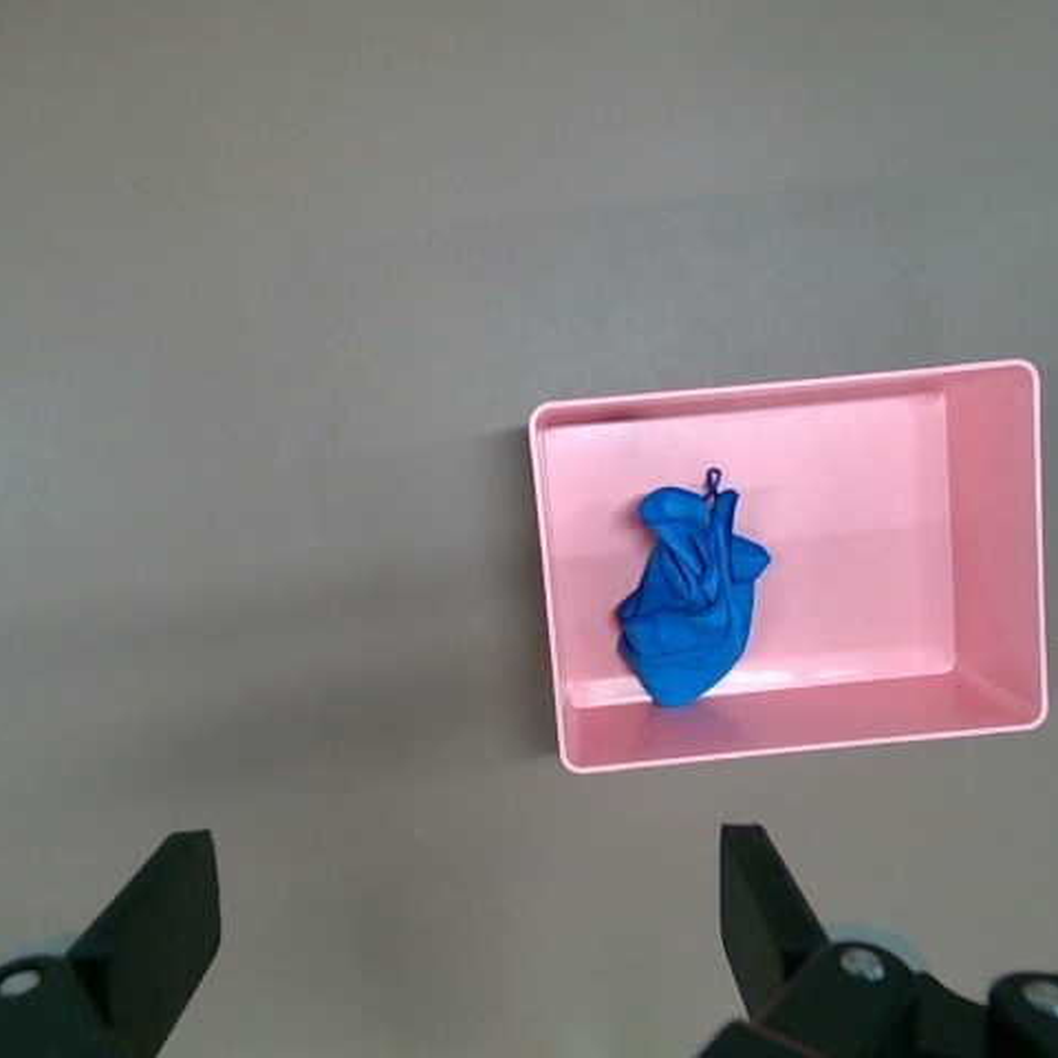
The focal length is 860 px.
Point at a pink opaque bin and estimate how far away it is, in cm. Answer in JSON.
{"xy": [889, 486], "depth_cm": 63.4}
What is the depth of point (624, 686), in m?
0.654
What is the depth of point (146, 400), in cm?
62.7
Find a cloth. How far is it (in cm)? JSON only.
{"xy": [688, 616], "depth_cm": 61.5}
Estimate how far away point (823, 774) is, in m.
0.663
